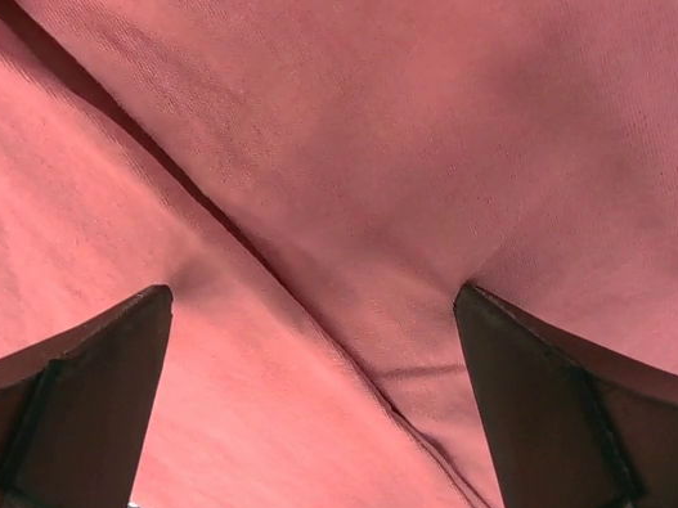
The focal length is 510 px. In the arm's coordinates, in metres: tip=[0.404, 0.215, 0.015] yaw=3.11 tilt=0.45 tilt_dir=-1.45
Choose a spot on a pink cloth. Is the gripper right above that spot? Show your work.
Pink cloth: pixel (308, 122)
Spot straight below the gripper: (311, 297)
Gap right in the picture ≈ 0.000 m
Gap up in the picture ≈ 0.053 m
Picture right, in the arm's axes = (cos(yaw), sin(yaw)) = (cos(3.11), sin(3.11)) = (-1.000, 0.032)
Picture up, in the arm's axes = (-sin(yaw), cos(yaw)) = (-0.032, -1.000)
Move = gap right · picture right + gap up · picture up = 0.000 · (-1.000, 0.032) + 0.053 · (-0.032, -1.000) = (-0.002, -0.053) m
New position = tip + move = (0.404, 0.215) + (-0.002, -0.053) = (0.402, 0.162) m
Length of the move = √((-0.002)² + (-0.053)²) = 0.053 m
Lined up (within 0.02 m)? 0.053 ≥ 0.02, so no
